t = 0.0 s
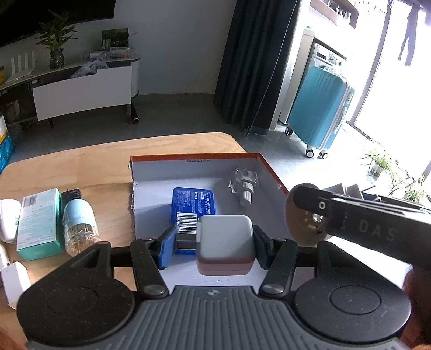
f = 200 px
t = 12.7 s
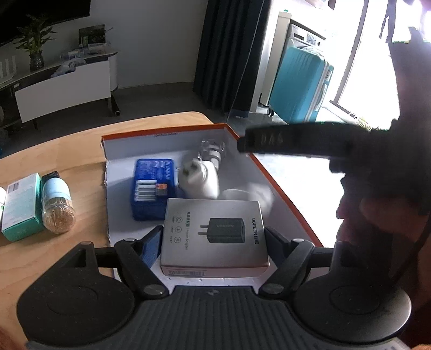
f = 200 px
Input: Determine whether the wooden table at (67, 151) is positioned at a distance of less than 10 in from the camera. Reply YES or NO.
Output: NO
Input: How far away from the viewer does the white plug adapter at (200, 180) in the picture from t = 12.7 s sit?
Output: approx. 9.3 in
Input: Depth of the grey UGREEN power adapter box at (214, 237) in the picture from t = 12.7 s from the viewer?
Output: approx. 5.4 in
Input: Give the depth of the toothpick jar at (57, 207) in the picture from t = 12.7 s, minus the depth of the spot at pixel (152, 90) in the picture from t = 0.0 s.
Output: -49.3 in
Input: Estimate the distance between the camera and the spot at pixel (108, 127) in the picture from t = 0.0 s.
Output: approx. 44.6 in
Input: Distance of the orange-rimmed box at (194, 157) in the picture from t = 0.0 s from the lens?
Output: approx. 12.8 in
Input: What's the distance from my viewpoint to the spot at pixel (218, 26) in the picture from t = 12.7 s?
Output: approx. 41.9 in
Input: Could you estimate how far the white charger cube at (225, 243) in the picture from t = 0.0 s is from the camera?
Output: approx. 4.9 in
